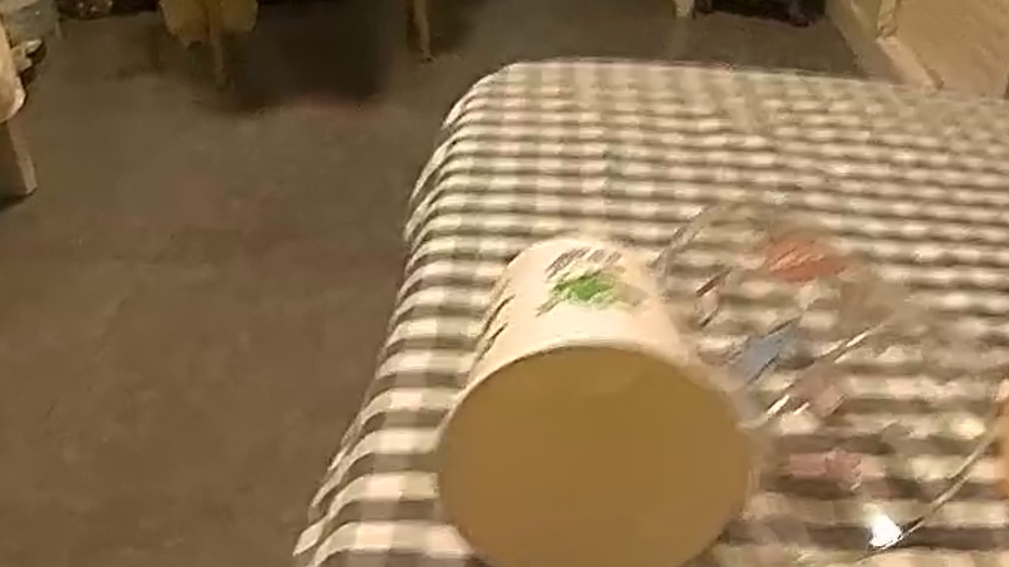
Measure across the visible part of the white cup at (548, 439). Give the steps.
Physical span ~ 6.6 cm
Opposite edges: (440, 504), (693, 354)
Apparent span = sqrt((693 - 440)**2 + (504 - 354)**2) = 294 px
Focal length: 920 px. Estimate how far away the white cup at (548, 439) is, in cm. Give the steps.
Distance from the camera = focal length * physical span / apparent span = 920 * 6.6 / 294 = 20.7 cm
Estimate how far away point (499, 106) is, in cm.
46.1
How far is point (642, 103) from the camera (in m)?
0.463
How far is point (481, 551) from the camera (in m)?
0.215
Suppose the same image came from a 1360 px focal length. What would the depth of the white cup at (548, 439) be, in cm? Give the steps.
Distance from the camera = focal length * physical span / apparent span = 1360 * 6.6 / 294 = 30.5 cm
